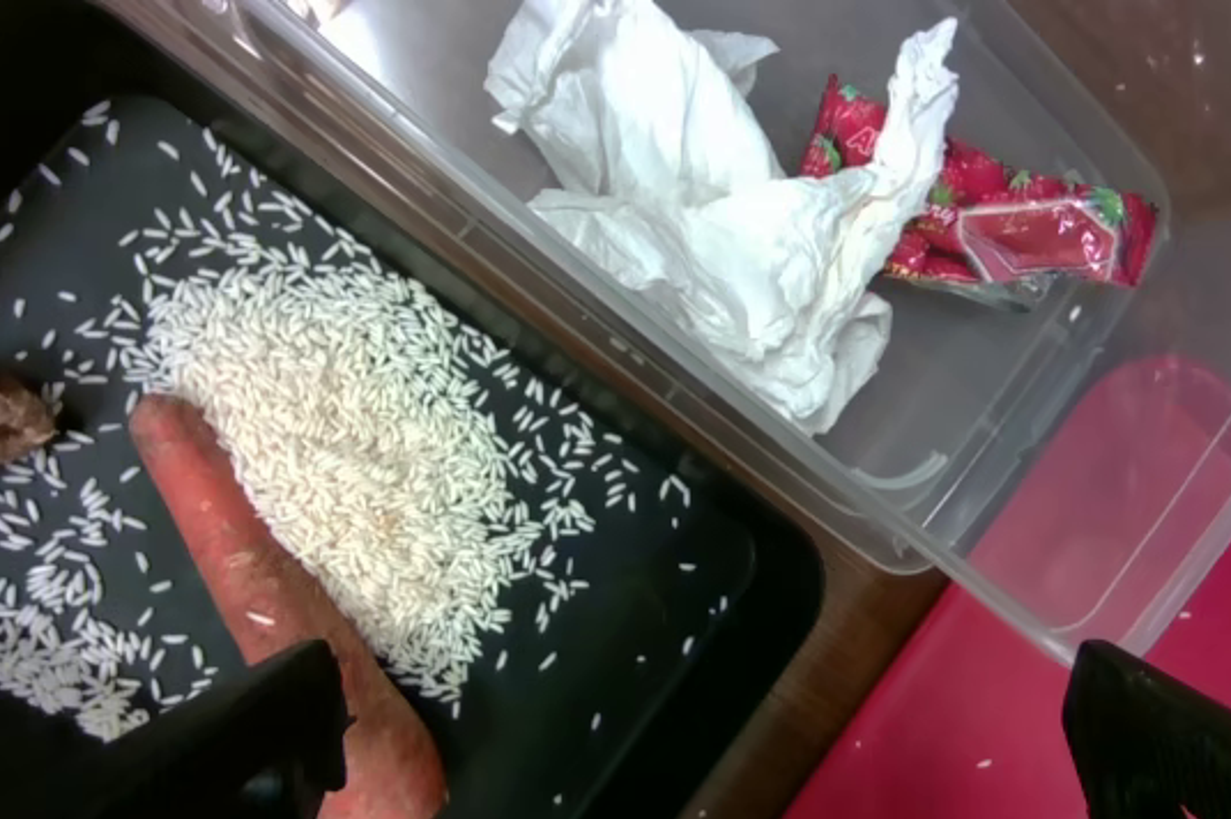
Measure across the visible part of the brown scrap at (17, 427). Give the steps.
Real size ≈ 2.4 cm
Endpoints: (17, 373), (17, 458)
Size in pixels = 458 − 373 = 85 px
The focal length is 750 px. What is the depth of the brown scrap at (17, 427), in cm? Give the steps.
Distance = focal length × real size ÷ size in pixels = 750 × 2.4 ÷ 85 = 21.2 cm
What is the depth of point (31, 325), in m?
0.21
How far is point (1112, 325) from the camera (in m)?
0.29
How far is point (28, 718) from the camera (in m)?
0.22
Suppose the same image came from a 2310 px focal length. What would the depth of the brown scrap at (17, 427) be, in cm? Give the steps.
Distance = focal length × real size ÷ size in pixels = 2310 × 2.4 ÷ 85 = 65.2 cm
